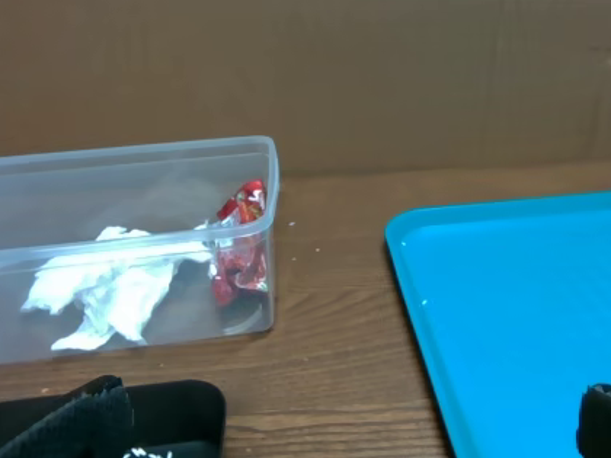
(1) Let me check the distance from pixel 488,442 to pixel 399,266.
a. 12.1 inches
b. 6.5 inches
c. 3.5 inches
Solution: b. 6.5 inches
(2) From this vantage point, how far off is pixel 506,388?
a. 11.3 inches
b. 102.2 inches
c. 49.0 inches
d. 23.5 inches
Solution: a. 11.3 inches
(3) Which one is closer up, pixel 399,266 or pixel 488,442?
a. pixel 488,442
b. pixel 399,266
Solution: a. pixel 488,442
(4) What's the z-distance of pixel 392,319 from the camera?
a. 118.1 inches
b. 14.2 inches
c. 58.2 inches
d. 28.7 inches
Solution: b. 14.2 inches
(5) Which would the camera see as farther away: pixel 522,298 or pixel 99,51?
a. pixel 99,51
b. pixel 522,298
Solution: a. pixel 99,51
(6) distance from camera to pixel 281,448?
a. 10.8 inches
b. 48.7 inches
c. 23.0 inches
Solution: a. 10.8 inches
